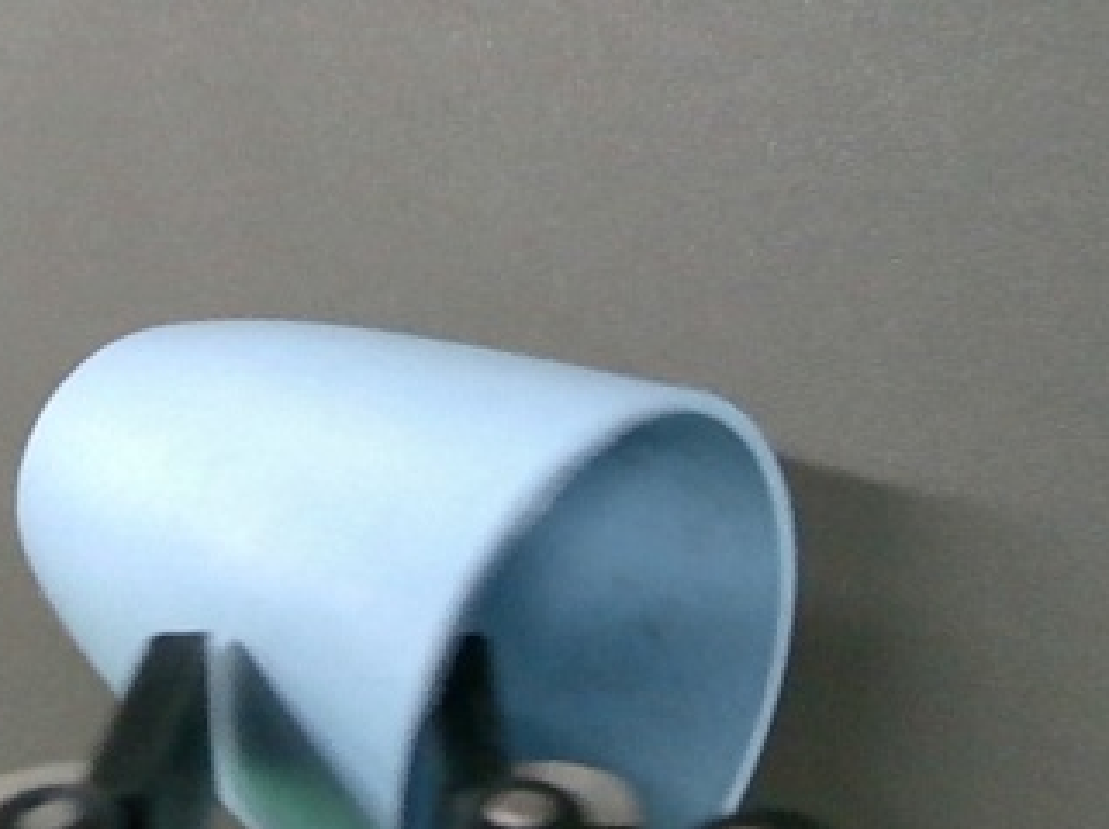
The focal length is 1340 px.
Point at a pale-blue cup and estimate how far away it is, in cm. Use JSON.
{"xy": [333, 499], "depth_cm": 15.6}
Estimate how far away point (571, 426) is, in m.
0.154
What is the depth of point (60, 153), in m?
0.293
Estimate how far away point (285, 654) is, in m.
0.153
